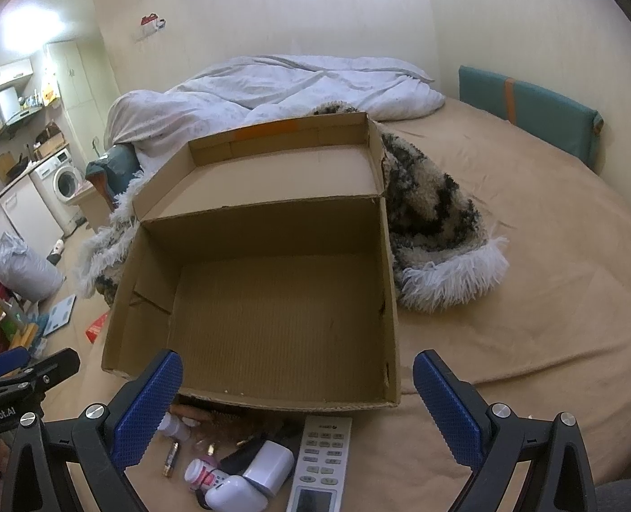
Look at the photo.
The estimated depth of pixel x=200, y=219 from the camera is 284 mm.
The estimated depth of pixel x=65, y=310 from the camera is 1090 mm.
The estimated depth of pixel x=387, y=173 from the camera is 245 mm.
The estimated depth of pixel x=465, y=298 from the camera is 288 mm.
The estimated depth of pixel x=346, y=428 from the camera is 216 mm.
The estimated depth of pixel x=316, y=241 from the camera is 316 mm.
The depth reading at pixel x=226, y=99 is 1097 mm.
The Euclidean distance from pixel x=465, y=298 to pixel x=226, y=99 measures 1264 mm.
